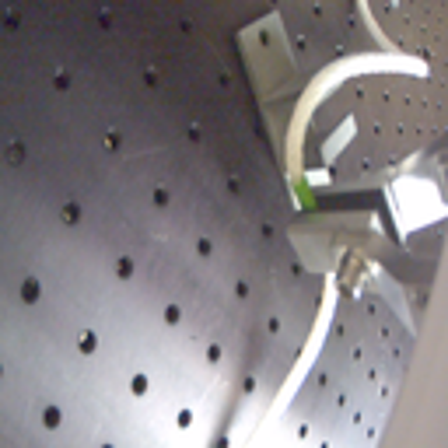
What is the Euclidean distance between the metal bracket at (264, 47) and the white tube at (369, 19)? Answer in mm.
101
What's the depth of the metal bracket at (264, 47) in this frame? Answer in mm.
163
